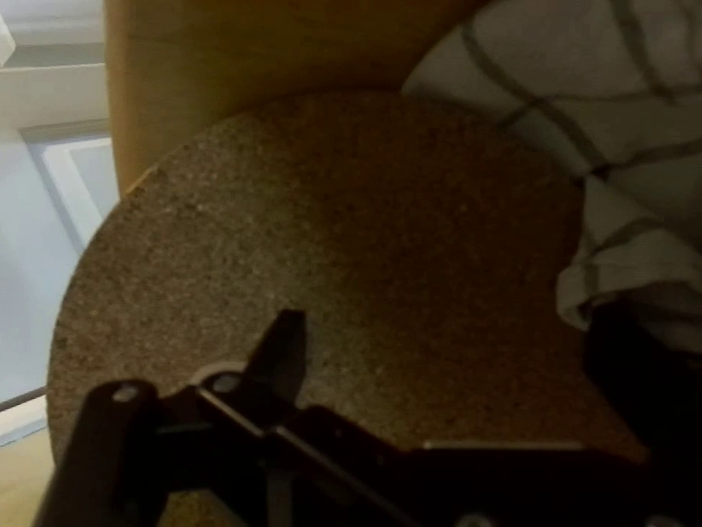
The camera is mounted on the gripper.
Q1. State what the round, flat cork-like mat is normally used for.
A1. Protecting surfaces from hot items

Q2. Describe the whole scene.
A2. A round, speckled brown mat lies on a light wooden surface, with a pale checked cloth to its upper right. Black gripper parts cover the bottom of the view, and a white panelled surface is visible at the left. The lighting is dim, with shadow over much of the mat.

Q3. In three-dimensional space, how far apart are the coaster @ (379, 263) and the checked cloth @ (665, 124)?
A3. 8.0cm

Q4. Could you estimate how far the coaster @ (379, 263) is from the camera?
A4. 15.6cm

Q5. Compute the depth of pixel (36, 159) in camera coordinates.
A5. 67.6cm

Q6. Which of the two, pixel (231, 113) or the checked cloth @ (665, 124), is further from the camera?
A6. pixel (231, 113)

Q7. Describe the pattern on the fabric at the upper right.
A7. Dark crossing lines on a pale background

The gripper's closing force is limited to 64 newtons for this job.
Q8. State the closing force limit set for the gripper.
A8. The gripper's closing force limit is 64 newtons.

